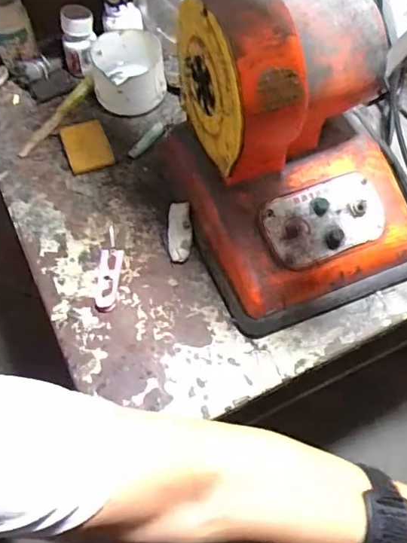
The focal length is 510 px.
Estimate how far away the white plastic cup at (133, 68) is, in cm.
63.2
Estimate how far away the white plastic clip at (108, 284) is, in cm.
51.1
